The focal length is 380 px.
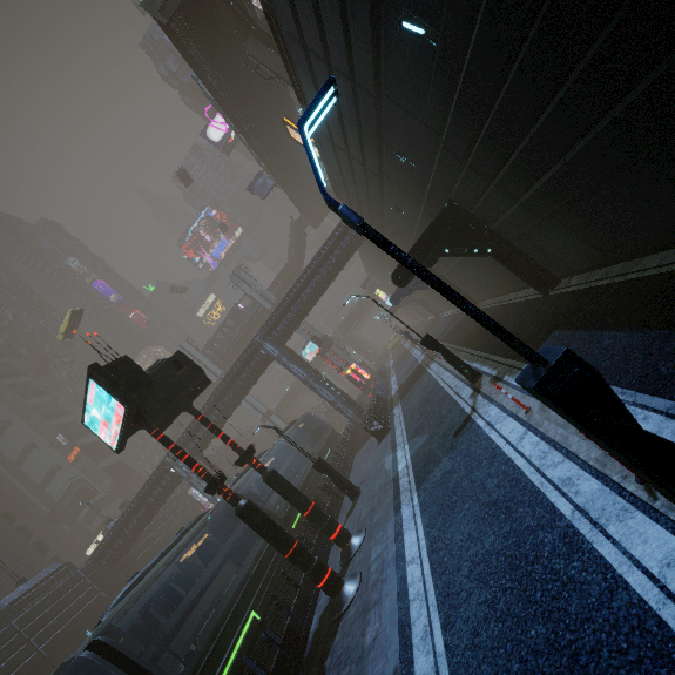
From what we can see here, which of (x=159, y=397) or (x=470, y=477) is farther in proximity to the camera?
(x=159, y=397)

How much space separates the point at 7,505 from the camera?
215ft

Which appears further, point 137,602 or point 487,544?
point 137,602

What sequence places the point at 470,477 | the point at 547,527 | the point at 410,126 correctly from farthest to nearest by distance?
1. the point at 410,126
2. the point at 470,477
3. the point at 547,527

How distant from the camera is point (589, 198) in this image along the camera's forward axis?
8973mm

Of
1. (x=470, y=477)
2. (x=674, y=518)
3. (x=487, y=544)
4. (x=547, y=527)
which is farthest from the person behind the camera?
(x=470, y=477)

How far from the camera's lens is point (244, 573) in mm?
13938

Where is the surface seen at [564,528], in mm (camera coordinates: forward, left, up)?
(5393, -3288, -2782)

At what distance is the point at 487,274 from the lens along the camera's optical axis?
19425 mm

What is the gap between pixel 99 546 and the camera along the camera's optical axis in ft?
114

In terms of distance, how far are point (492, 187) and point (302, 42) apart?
23.8 ft

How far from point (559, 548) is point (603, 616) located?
3.89 feet

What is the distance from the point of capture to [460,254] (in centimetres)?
1397

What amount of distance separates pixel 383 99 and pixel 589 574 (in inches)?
488

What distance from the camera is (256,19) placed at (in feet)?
86.1

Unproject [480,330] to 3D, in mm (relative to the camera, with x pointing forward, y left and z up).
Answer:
(19121, -7296, 333)

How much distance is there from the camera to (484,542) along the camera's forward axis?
677 centimetres

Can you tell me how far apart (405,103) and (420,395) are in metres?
14.4

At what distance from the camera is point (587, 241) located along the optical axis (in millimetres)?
10649

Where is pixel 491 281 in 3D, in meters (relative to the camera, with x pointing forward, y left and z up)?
(20.06, -8.20, 2.98)

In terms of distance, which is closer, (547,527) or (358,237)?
(547,527)

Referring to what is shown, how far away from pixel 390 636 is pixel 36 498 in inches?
3201

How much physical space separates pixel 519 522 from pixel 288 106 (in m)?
37.7
